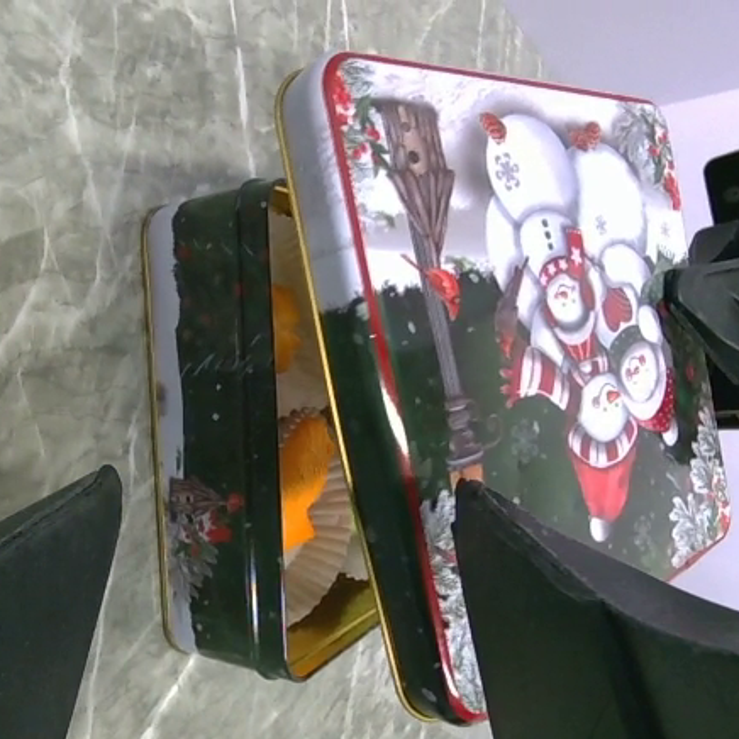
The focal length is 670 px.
- Check whether the tin at (233, 611) sits less than 3.8 cm away from the jaw tips. (Y/N)
- N
